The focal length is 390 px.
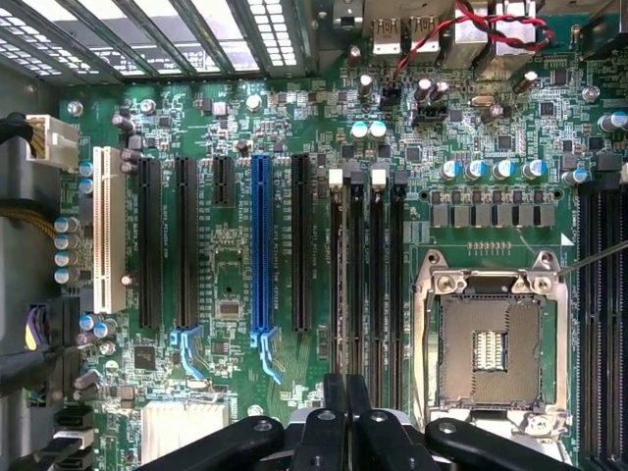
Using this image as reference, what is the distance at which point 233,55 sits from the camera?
184mm

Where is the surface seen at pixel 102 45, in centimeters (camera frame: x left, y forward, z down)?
(9.5, 17.2, -8.8)

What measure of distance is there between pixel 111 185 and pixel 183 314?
3.00 inches

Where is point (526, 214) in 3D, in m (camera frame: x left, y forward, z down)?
(-0.106, 0.190, -0.013)

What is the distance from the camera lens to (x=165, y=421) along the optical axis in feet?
0.663

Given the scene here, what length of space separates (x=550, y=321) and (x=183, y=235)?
194 millimetres

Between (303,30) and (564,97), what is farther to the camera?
(564,97)

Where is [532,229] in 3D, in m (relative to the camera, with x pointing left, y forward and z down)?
(-0.111, 0.195, -0.006)

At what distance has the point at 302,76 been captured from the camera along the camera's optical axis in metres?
0.204

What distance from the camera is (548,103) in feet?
0.636

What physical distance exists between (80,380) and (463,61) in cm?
25.6

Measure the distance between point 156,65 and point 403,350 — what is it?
19.2 cm

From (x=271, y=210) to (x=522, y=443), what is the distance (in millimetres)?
170

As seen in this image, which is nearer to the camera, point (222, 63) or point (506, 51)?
point (506, 51)

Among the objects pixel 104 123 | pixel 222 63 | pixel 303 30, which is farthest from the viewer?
pixel 104 123

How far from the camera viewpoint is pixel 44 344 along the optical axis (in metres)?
0.168

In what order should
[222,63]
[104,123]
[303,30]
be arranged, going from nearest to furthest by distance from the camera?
[303,30]
[222,63]
[104,123]

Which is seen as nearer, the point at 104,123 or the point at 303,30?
the point at 303,30

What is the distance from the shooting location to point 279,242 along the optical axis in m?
0.206

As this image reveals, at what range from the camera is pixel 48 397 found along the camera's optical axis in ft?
0.622

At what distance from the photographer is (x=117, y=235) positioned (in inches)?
7.98

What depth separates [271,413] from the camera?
0.207m

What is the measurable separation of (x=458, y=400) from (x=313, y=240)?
11.1 cm
